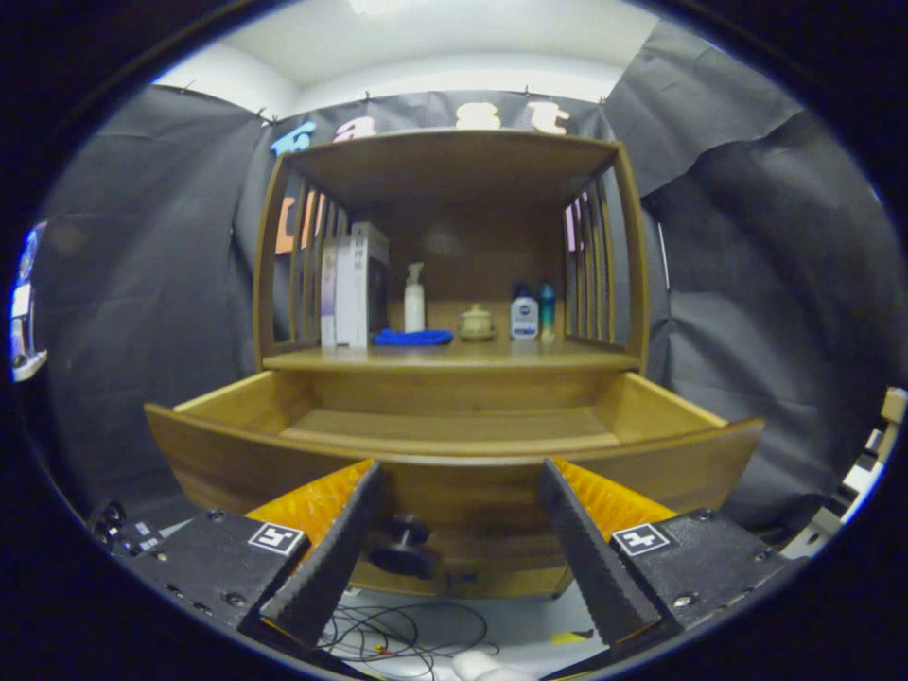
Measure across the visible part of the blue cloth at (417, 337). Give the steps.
Real size ≈ 15.1 cm
Opposite edges: (375, 336), (452, 338)
Size in the image = √((452 - 375)² + (338 - 336)²) = 77 px
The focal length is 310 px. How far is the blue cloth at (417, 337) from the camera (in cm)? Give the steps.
Distance = focal length × real size / size in the image = 310 × 15.1 / 77 = 60.8 cm
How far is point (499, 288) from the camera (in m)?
0.70
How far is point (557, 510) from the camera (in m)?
0.11
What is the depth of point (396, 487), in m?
0.14
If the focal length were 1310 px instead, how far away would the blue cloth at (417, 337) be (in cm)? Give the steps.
Distance = focal length × real size / size in the image = 1310 × 15.1 / 77 = 256.9 cm
